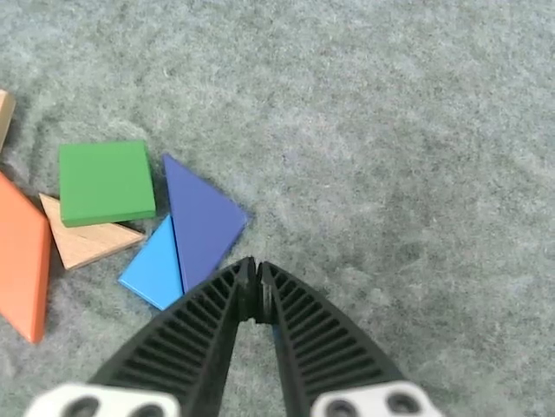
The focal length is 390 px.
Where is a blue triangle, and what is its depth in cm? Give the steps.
Location: (209, 221)
Opposite edges: (173, 223), (244, 212)
Size in the image = sqrt((244 - 173)**2 + (223 - 212)**2) = 72 px
Actual size ~ 3.0 cm
Depth = focal length * actual size / size in the image = 390 * 3.0 / 72 = 16.2 cm
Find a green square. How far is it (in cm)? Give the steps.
Location: (105, 177)
Opposite edges: (103, 143), (109, 222)
Size in the image = sqrt((109 - 103)**2 + (222 - 143)**2) = 79 px
Actual size ~ 3.5 cm
Depth = focal length * actual size / size in the image = 390 * 3.5 / 79 = 17.3 cm
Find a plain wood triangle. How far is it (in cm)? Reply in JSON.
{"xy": [81, 245], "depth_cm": 16.0}
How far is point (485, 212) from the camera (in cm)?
20.6
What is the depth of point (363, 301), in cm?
18.1
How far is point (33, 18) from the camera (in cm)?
18.7
